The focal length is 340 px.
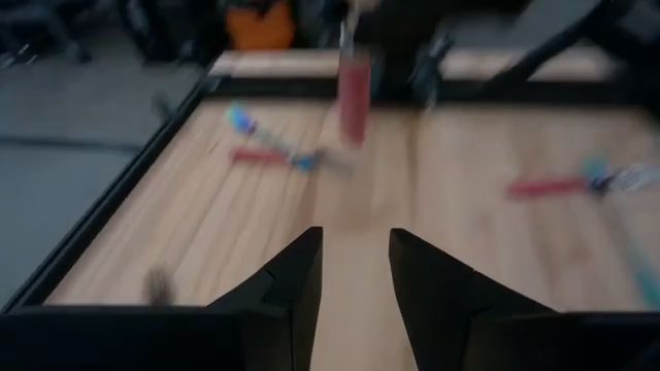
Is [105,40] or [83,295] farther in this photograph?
[105,40]

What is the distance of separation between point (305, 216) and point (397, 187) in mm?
124

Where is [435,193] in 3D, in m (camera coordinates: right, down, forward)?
(0.130, 0.006, 0.418)

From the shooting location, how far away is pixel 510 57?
610mm

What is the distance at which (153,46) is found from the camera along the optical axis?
256.7 cm

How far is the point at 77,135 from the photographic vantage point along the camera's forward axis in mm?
2077

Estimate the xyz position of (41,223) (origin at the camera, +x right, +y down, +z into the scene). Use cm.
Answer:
(-140.5, 16.7, 159.7)

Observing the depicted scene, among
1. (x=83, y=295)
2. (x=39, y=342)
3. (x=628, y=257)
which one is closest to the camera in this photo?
(x=39, y=342)

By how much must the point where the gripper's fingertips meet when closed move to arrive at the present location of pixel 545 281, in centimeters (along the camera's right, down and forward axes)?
(20.0, 7.3, 21.7)

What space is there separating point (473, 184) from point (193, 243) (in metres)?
0.354

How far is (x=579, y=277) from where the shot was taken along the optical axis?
1.070 ft

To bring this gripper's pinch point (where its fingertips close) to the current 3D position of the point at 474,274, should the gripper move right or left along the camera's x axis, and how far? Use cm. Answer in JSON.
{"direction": "right", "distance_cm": 2.1}

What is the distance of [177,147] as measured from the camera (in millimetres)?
532

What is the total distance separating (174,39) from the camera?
2.521 meters

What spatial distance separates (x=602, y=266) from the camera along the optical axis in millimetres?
332

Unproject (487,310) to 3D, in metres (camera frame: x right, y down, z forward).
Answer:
(0.027, 0.021, 0.058)

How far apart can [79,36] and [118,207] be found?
12.543 ft

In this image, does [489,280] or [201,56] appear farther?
[201,56]

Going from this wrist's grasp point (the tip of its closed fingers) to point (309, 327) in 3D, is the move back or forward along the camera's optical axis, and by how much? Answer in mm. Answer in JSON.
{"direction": "back", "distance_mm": 29}

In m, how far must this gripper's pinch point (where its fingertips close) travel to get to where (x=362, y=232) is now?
0.281

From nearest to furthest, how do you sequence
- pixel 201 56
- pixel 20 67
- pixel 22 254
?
pixel 22 254, pixel 201 56, pixel 20 67

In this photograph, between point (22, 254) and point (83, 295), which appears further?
point (22, 254)

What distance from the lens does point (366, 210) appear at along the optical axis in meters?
0.409

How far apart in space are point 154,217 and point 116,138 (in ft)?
6.411

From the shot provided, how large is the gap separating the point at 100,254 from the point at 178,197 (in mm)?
112

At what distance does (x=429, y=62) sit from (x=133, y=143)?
76.56 inches

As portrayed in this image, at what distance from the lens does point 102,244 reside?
0.410 m
